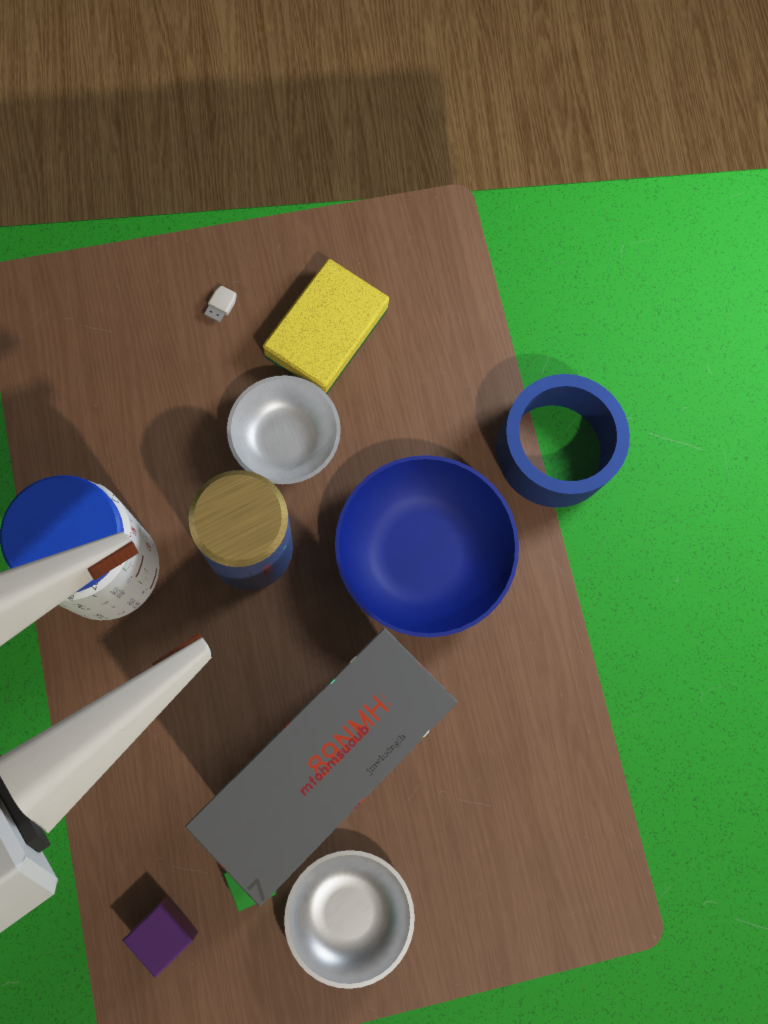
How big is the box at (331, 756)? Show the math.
Real span: about 15.6 cm
Endpoints: (222, 866), (422, 666)
Apparent span = sqrt((422 - 222)^2 + (866 - 666)^2) = 283 px
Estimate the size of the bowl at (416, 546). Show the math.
Real span: about 13.9 cm
Endpoints: (335, 546), (518, 546)
Apparent span = 518 - 335 = 183 px
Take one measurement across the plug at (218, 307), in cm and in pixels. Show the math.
Real span: about 2.8 cm
Endpoints: (213, 319), (228, 289)
Apparent span = sqrt((228 - 213)^2 + (319 - 289)^2) = 34 px
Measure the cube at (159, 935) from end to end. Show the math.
Real span: about 3.4 cm
Endpoints: (142, 919), (178, 954)
Apparent span = sqrt((178 - 142)^2 + (954 - 919)^2) = 50 px
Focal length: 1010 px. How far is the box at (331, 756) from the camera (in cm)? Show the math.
Distance = focal length * real span / apparent span = 1010 * 15.6 / 283 = 55.7 cm
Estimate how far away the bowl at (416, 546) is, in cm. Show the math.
Distance = focal length * real span / apparent span = 1010 * 13.9 / 183 = 76.7 cm
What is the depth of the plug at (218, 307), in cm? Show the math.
Distance = focal length * real span / apparent span = 1010 * 2.8 / 34 = 83.2 cm
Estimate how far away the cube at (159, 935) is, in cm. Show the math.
Distance = focal length * real span / apparent span = 1010 * 3.4 / 50 = 68.7 cm
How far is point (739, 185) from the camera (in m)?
0.885
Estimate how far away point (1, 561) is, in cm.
77.8
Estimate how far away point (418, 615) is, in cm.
77.4
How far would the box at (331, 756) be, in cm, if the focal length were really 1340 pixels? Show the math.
Distance = focal length * real span / apparent span = 1340 * 15.6 / 283 = 73.9 cm
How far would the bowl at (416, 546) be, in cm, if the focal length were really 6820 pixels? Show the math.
Distance = focal length * real span / apparent span = 6820 * 13.9 / 183 = 518.0 cm
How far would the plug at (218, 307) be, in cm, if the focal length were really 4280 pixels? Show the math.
Distance = focal length * real span / apparent span = 4280 * 2.8 / 34 = 352.5 cm
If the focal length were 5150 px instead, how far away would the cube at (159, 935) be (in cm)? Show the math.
Distance = focal length * real span / apparent span = 5150 * 3.4 / 50 = 350.2 cm
